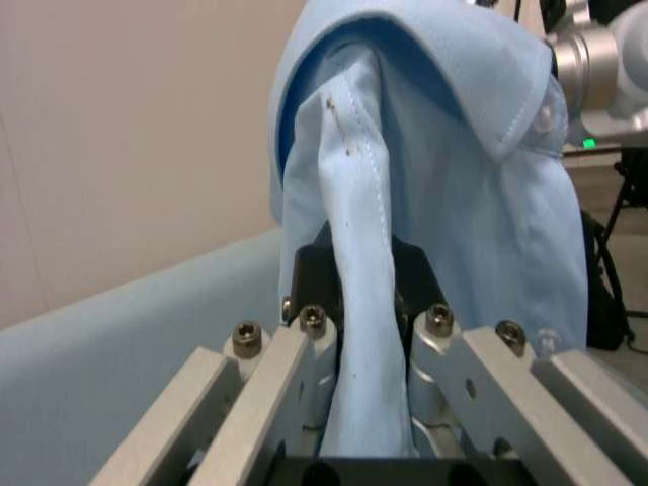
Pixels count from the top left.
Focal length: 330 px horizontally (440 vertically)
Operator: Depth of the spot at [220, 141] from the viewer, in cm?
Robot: Roughly 74.6 centimetres from the viewpoint.
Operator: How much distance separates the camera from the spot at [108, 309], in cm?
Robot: About 49.4 centimetres from the camera.
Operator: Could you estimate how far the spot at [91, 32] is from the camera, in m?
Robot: Somewhere near 0.555 metres.
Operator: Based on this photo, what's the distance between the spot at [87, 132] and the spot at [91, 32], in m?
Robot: ~0.125 metres
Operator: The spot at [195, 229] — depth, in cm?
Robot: The camera is 71.6 centimetres from the spot at [195, 229].
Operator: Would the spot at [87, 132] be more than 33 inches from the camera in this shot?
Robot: Nope.
